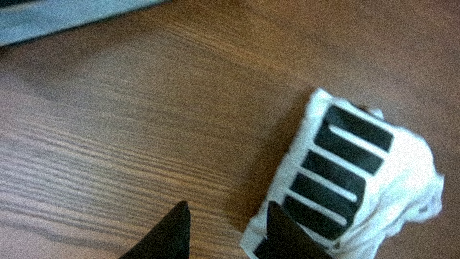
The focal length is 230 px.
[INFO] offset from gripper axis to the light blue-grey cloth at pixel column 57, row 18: Left 0.15 meters / up 0.07 meters.
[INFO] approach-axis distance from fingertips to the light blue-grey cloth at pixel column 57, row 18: 0.15 meters.
